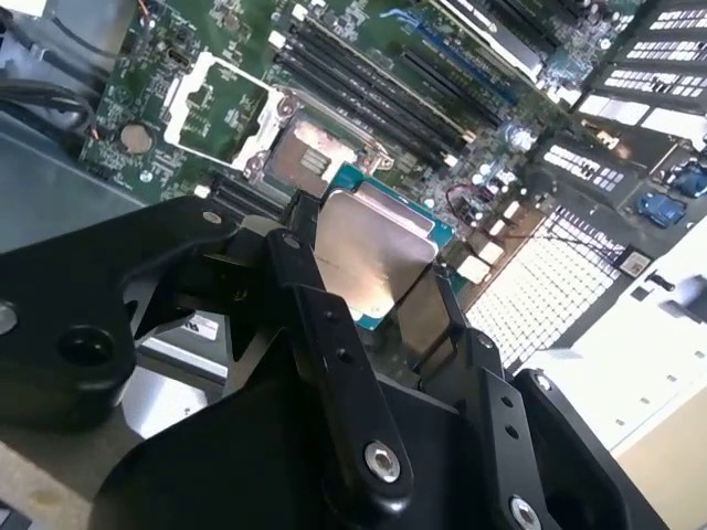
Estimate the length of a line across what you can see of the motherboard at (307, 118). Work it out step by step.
Actual size ≈ 31.2 cm
Edges: (98, 118), (571, 118)
Size in pixels = 571 - 98 = 473 px
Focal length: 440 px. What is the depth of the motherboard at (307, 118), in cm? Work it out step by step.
Distance = focal length · actual size / size in pixels = 440 · 31.2 / 473 = 29.0 cm
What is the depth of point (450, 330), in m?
0.13
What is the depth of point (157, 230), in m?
0.09
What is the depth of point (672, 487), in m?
2.12
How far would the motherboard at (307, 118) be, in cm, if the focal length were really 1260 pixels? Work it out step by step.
Distance = focal length · actual size / size in pixels = 1260 · 31.2 / 473 = 83.1 cm
